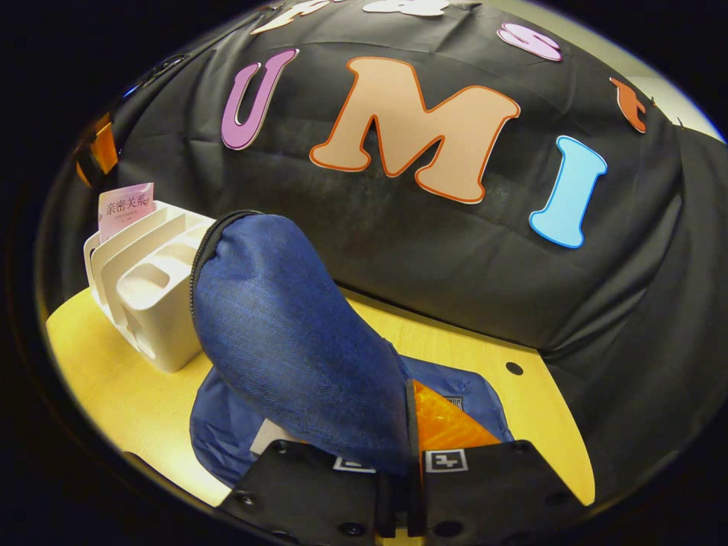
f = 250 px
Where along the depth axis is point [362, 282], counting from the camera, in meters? 0.525m
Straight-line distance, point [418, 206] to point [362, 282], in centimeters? 21.5cm
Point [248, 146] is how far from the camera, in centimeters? 42.5cm
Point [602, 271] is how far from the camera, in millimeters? 400mm
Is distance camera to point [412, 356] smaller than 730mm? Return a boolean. True
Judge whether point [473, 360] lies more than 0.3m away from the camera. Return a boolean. True
